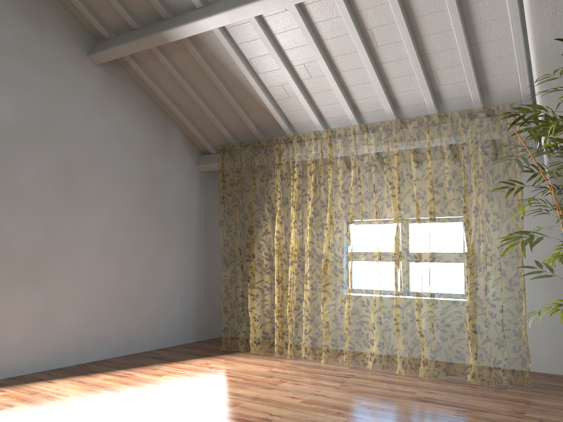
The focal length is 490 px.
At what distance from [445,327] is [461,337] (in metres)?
0.43

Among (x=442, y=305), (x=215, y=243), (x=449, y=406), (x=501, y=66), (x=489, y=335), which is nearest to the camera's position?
(x=449, y=406)

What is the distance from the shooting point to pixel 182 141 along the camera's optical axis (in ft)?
21.2

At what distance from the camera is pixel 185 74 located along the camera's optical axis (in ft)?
18.1

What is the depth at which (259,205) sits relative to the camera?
53.6 feet

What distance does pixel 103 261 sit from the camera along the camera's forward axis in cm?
532

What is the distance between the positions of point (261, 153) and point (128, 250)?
10793 millimetres

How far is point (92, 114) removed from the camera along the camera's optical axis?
208 inches

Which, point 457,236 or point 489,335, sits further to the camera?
point 457,236

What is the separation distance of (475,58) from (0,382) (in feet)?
16.6

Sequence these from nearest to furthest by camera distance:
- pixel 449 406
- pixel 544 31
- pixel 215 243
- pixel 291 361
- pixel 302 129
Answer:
pixel 544 31 → pixel 449 406 → pixel 291 361 → pixel 302 129 → pixel 215 243

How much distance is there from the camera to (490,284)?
34.8 feet

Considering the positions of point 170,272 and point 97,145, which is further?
point 170,272

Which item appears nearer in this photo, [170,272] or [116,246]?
[116,246]

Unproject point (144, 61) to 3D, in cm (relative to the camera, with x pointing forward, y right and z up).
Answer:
(549, -154, 168)

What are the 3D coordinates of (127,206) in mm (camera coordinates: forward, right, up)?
(5631, -1781, 54)

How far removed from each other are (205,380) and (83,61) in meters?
3.54

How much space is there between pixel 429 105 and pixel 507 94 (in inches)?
28.1

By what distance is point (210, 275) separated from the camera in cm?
683

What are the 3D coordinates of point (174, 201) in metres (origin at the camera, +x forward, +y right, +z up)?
(6.29, -1.38, 0.12)

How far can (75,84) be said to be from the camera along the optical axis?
16.8 feet

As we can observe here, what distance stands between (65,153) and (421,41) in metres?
3.63

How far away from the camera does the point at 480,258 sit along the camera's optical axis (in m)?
10.6
